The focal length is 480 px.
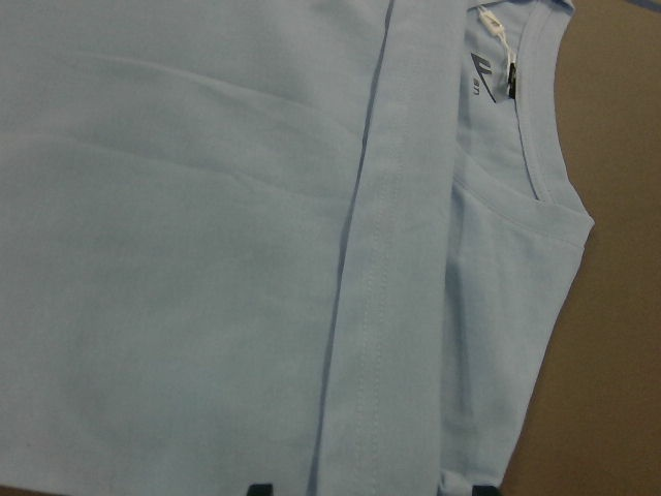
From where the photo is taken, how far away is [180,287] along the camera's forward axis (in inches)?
8.06

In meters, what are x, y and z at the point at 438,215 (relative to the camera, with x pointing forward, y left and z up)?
(0.240, -0.054, 0.016)

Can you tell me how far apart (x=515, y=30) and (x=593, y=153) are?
95mm

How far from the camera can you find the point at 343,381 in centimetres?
19.8

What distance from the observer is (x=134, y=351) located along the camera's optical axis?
7.55 inches

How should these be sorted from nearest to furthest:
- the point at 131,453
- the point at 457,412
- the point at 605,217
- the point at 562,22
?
1. the point at 131,453
2. the point at 457,412
3. the point at 605,217
4. the point at 562,22

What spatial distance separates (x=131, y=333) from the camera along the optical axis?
0.194 metres

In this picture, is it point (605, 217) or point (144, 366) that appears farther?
point (605, 217)

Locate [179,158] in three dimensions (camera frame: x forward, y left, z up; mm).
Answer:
(229, 73, 42)

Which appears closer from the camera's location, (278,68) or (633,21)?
(278,68)

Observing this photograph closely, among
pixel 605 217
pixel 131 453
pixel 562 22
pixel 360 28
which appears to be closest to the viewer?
pixel 131 453

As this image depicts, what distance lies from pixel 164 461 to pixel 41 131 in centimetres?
16.0

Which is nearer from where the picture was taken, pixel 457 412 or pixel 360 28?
pixel 457 412

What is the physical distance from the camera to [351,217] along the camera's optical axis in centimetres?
23.2

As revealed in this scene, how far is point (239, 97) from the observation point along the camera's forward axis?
9.81 inches

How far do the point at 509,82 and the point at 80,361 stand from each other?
26.8cm

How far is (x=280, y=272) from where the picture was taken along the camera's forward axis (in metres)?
0.215

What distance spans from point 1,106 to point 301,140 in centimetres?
14.3

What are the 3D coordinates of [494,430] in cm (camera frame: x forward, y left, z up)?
(20.2, -6.9, -7.8)

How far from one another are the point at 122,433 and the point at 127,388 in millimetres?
17

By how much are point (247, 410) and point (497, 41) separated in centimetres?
25.9

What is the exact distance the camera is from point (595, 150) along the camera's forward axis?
275 millimetres

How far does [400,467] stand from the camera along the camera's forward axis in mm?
188
